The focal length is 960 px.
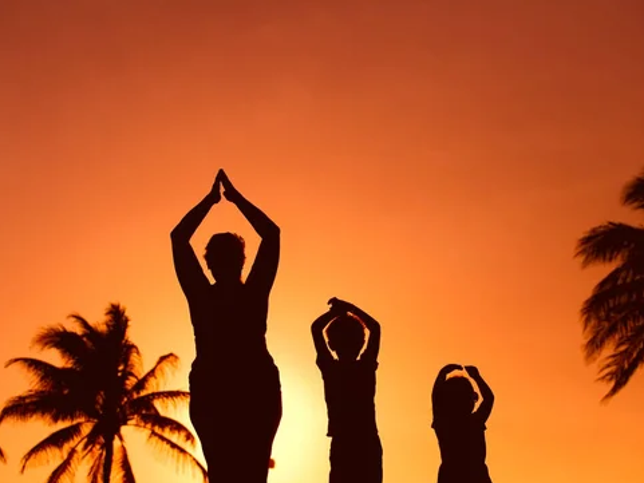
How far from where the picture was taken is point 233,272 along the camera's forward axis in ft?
19.0

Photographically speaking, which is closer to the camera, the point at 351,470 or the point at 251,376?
the point at 251,376

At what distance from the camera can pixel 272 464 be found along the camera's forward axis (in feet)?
19.5

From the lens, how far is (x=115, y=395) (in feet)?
117

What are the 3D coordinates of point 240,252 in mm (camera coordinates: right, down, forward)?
(-497, 65, 5863)

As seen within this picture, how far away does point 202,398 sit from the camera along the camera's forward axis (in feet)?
18.3

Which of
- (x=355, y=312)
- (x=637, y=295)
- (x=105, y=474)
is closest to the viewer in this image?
(x=355, y=312)

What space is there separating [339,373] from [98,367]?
28.8 m

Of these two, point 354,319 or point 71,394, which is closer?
point 354,319

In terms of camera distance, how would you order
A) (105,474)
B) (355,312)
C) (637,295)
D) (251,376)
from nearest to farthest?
(251,376), (355,312), (637,295), (105,474)

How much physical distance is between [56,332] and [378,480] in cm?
2847

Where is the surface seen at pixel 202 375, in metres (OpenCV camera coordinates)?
(-0.69, 0.78, 5.59)

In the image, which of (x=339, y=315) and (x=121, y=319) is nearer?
(x=339, y=315)

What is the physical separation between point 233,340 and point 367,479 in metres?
3.28

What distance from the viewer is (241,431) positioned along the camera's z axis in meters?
5.52

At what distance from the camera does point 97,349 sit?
117 feet

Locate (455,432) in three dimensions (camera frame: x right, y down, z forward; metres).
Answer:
(1.26, 1.80, 9.04)

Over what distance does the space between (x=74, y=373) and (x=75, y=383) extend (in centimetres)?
35

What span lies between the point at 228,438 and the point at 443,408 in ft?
12.7

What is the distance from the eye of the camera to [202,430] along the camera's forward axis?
5581 mm

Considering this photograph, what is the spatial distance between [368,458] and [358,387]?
2.42ft

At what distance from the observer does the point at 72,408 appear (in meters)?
34.7

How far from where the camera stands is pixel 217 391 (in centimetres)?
554
